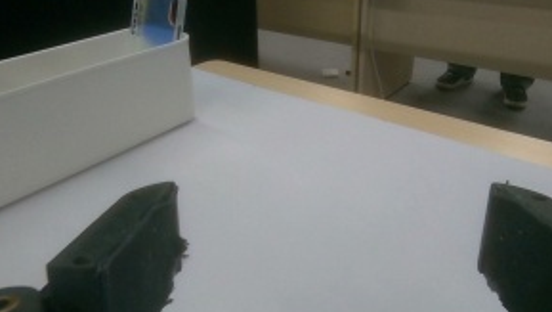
### Estimate the distance from the camera to the spot at pixel (x=67, y=98). Reply in plain English.
The z-distance from the camera to the spot at pixel (x=67, y=98) is 36.5 centimetres.

### camera to the spot at pixel (x=35, y=89) longer than camera to the spot at pixel (x=493, y=2)? (Y/N)
N

### What's the camera's distance to the spot at pixel (x=268, y=111)? Reply in plain English.
The spot at pixel (x=268, y=111) is at a depth of 49.7 centimetres.

